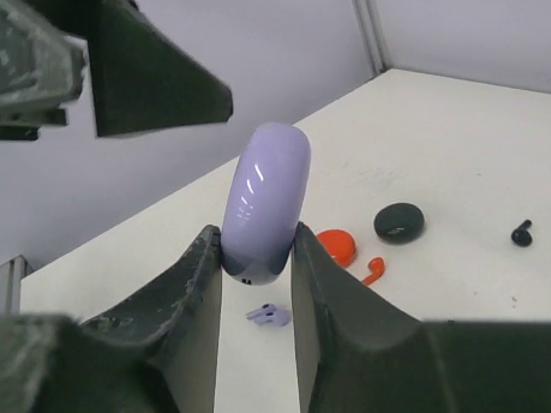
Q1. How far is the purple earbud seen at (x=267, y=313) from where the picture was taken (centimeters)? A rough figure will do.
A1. 43

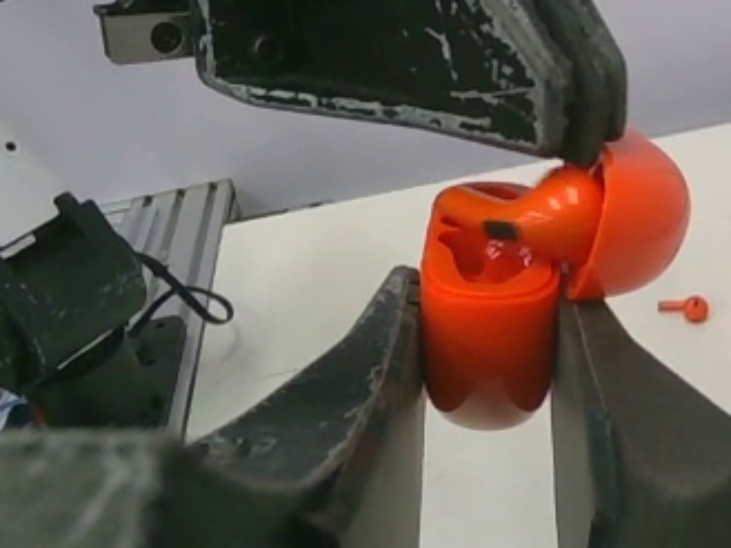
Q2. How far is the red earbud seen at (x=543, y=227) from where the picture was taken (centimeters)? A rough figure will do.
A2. 12

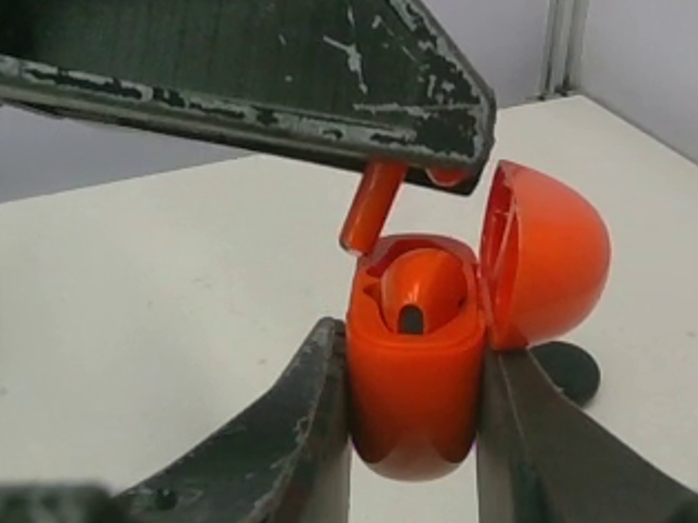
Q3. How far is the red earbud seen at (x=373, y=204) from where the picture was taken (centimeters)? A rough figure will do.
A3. 14

